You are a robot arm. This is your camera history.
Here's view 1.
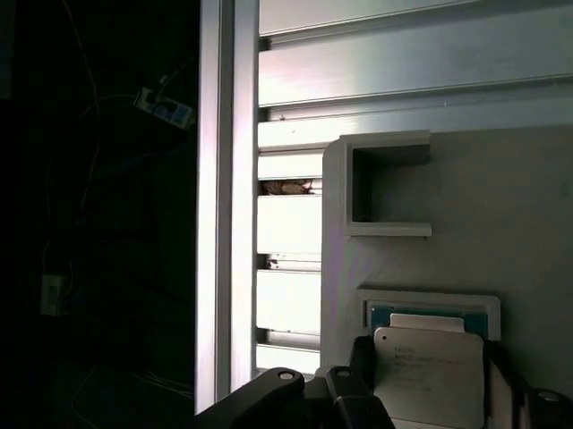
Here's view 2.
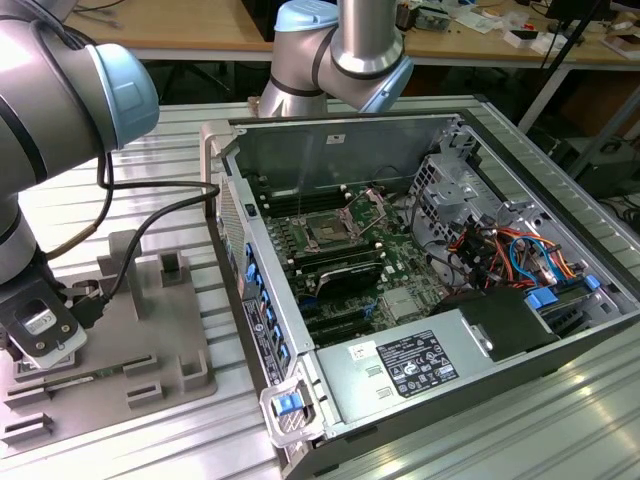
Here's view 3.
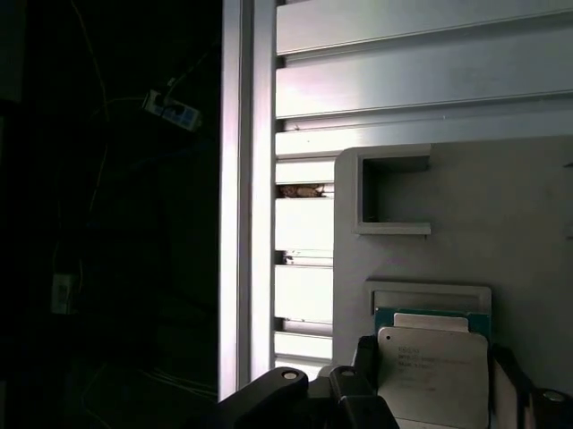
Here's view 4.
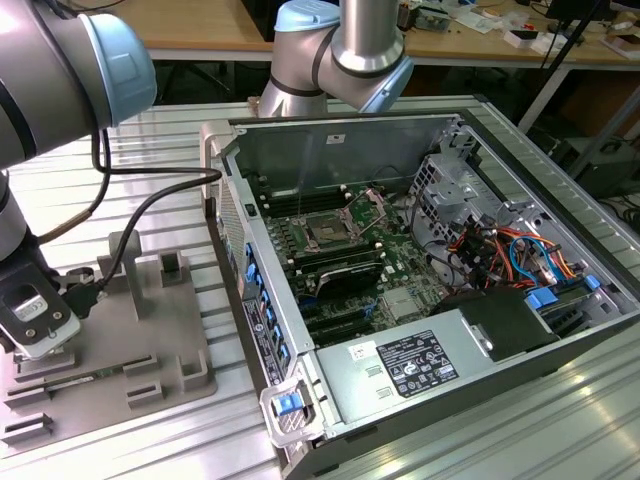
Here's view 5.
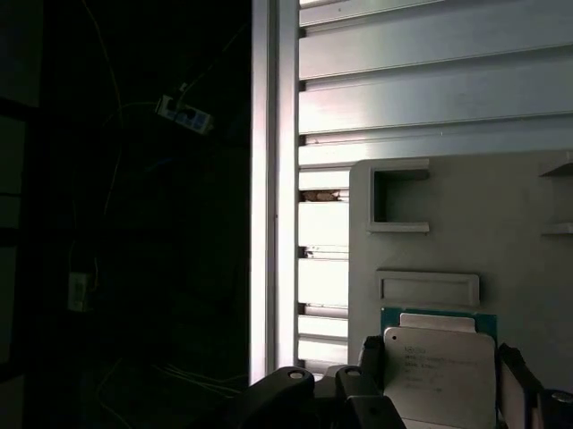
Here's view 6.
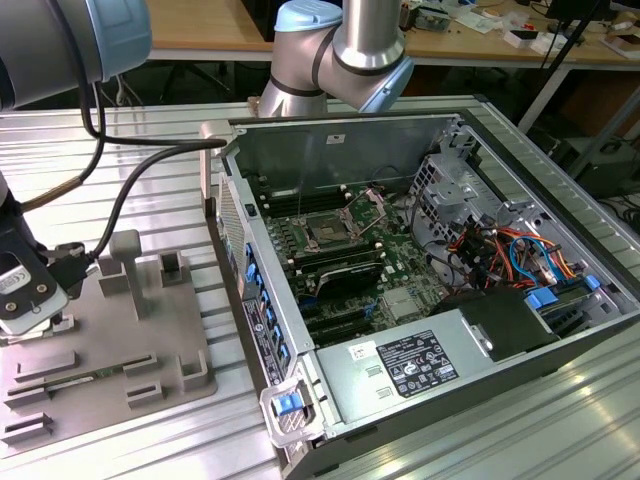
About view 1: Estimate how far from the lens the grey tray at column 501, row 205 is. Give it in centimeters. I'd estimate 13.5 cm.
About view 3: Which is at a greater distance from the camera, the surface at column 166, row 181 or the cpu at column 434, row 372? That's the surface at column 166, row 181.
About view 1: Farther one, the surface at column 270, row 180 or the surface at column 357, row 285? The surface at column 270, row 180 is the more distant one.
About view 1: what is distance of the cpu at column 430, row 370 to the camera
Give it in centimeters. 16.1 cm from the camera.
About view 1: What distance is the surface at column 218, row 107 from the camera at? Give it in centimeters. The depth is 19.5 cm.
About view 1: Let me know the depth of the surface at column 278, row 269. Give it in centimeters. I'd estimate 18.8 cm.
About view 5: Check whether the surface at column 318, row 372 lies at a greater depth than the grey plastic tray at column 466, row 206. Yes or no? yes
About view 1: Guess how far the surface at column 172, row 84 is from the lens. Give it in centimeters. Depth: 125.2 cm.
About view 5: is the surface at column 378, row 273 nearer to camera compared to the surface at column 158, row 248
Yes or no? yes
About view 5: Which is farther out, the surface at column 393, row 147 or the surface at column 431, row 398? The farther one is the surface at column 393, row 147.
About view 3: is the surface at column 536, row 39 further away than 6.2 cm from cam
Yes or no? yes
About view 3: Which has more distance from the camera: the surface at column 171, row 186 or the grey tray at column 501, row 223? I think the surface at column 171, row 186.
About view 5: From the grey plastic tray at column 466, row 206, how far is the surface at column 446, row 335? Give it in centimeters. 7.8 cm or so.
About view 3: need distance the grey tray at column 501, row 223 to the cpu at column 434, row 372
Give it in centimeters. It comes to 7.2 cm.
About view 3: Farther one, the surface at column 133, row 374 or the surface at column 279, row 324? The surface at column 133, row 374 is the farther one.
